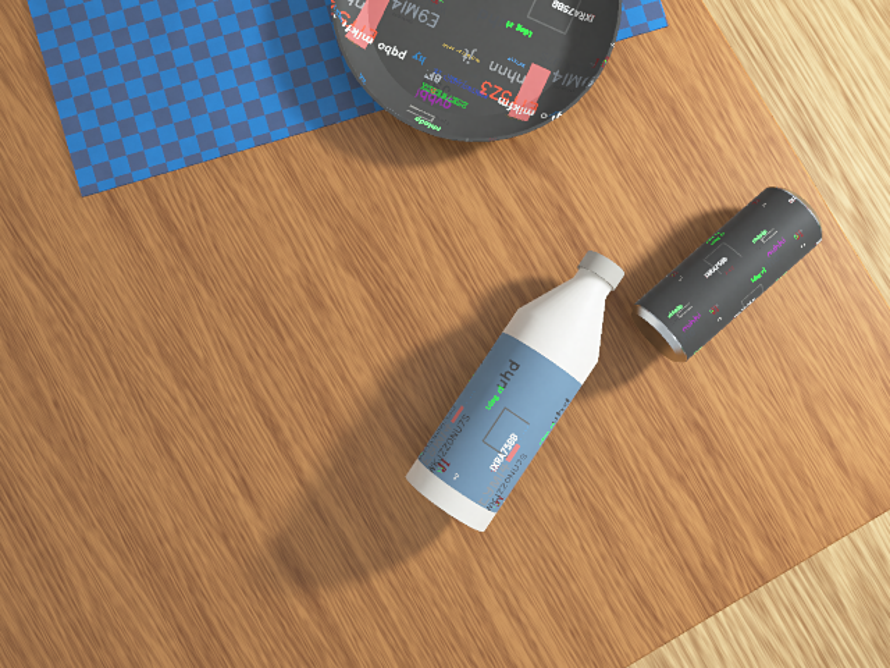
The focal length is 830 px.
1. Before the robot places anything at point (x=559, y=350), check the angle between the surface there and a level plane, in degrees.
7
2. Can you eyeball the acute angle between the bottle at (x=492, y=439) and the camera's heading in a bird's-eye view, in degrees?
33
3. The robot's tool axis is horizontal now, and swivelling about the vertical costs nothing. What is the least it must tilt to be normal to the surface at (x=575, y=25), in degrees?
89
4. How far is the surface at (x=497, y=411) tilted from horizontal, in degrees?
14
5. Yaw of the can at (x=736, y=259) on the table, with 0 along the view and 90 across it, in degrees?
48
